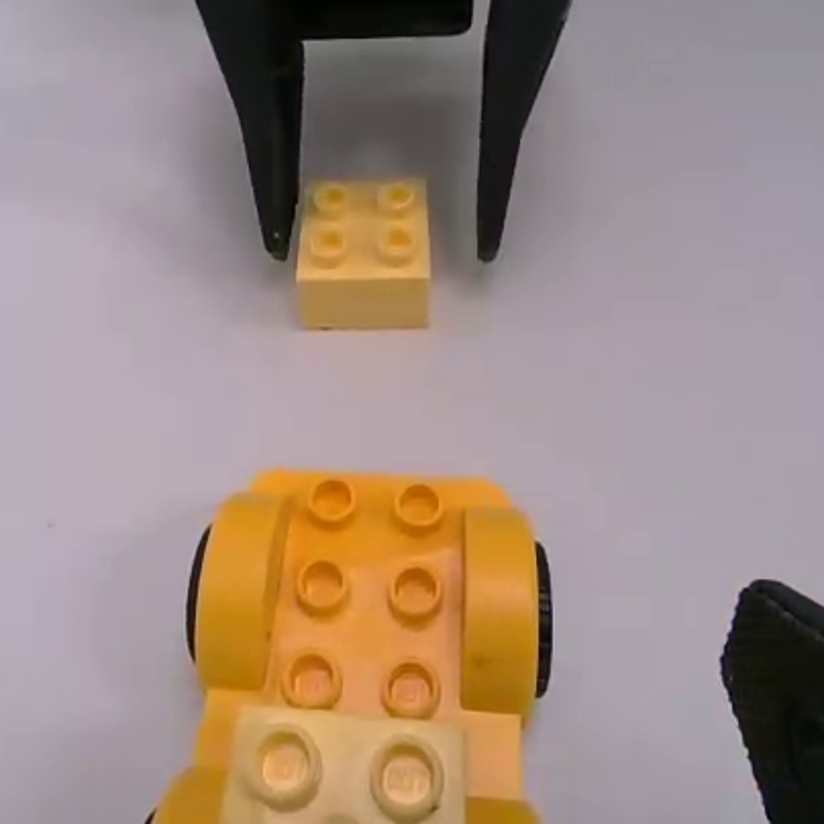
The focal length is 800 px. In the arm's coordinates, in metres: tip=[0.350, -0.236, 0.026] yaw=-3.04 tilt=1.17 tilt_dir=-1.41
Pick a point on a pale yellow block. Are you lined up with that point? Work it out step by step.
Pale yellow block: at (345, 774)
Going straight down, the gripper lands at: (367, 694)
Offset right in the image ≈ -0.003 m
Offset up in the image ≈ -0.011 m
Image right, in the arm's axes = (cos(yaw), sin(yaw)) = (cos(-3.04), sin(-3.04)) = (-0.995, -0.101)
Image up, in the arm's axes = (-sin(yaw), cos(yaw)) = (0.101, -0.995)
Move = offset right · image right + offset up · image up = -0.003 · (-0.995, -0.101) + (-0.011) · (0.101, -0.995) = (0.002, 0.011) m
New position = tip + move = (0.350, -0.236) + (0.002, 0.011) = (0.352, -0.225) m
Length of the move = √(0.002² + 0.011²) = 0.011 m
Lined up (within 0.02 m)? 0.011 < 0.02, so yes
